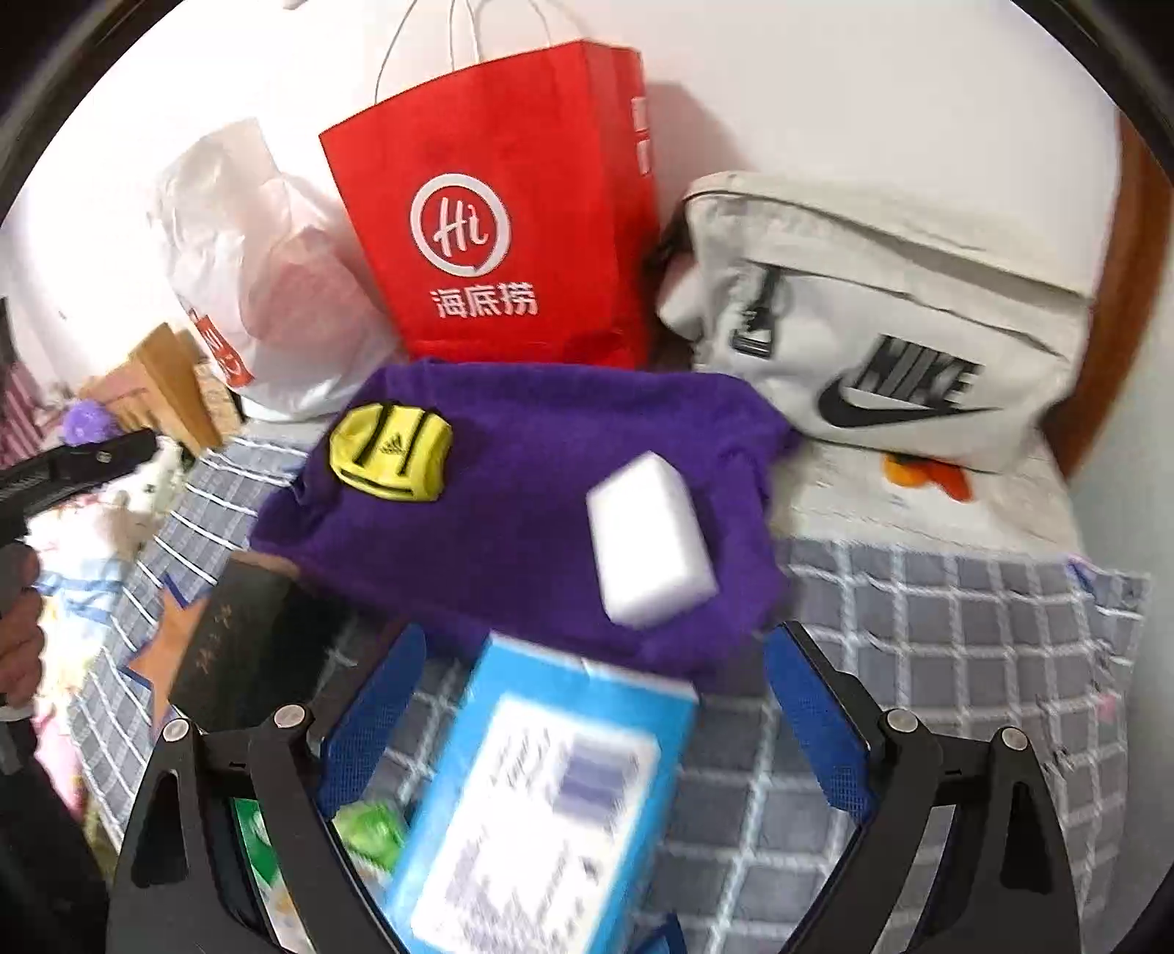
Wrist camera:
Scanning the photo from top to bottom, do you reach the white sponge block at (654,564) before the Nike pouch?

no

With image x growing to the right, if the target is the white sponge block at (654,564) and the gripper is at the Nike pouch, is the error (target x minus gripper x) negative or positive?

negative

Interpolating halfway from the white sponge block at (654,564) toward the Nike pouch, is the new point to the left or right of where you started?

right

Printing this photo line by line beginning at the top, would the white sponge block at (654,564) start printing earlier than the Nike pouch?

no

